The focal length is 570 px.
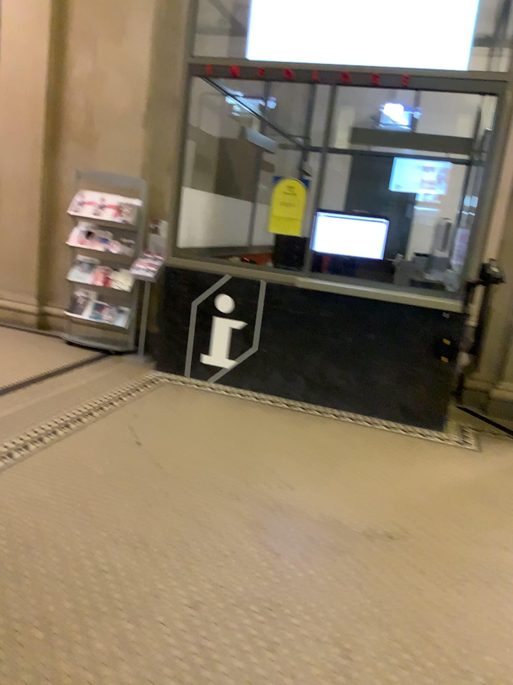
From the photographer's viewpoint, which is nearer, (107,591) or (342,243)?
(107,591)

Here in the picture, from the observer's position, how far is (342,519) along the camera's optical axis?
9.16ft

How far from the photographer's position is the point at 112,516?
256cm

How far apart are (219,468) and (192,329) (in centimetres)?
178

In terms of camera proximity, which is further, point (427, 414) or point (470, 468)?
point (427, 414)

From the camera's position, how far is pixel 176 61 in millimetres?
4629

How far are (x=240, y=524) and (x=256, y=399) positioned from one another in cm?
193

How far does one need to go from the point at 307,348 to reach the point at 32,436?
211 cm

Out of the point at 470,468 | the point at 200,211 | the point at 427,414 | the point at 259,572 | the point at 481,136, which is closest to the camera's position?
the point at 259,572

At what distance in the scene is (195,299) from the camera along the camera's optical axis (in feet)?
15.4

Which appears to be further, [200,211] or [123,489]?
[200,211]

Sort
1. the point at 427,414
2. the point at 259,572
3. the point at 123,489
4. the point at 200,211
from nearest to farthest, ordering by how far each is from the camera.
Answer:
the point at 259,572 < the point at 123,489 < the point at 427,414 < the point at 200,211

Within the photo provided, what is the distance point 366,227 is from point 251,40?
1838 millimetres

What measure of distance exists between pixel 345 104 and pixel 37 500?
11.4 ft

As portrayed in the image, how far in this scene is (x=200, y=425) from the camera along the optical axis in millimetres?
3814

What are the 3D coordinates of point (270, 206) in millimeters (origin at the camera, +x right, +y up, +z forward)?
(114, 1026, 4512)

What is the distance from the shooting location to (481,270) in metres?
4.03

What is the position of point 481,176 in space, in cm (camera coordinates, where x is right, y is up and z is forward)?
(155, 109, 390)

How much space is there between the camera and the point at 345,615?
2090mm

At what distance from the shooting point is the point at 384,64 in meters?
4.36

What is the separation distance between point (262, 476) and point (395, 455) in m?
1.05

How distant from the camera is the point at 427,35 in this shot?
4.23 metres

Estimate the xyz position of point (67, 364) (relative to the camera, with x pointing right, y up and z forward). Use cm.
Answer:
(-158, -24, 474)
